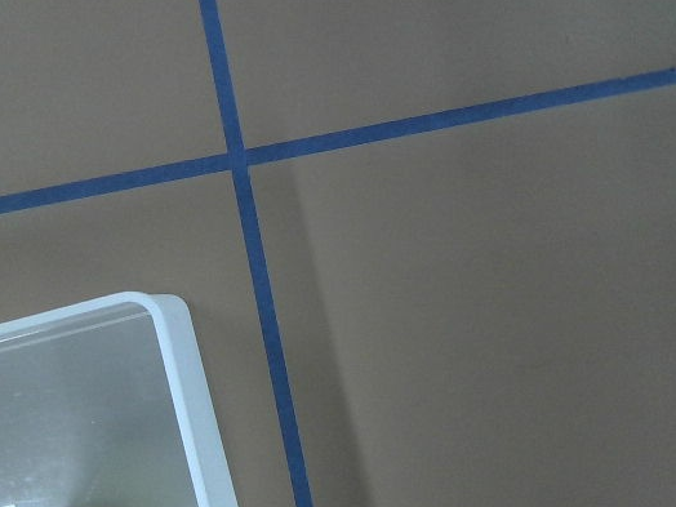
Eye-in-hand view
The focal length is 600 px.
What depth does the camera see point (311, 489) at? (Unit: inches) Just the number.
14
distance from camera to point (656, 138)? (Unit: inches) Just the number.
15
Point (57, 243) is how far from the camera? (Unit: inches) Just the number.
14
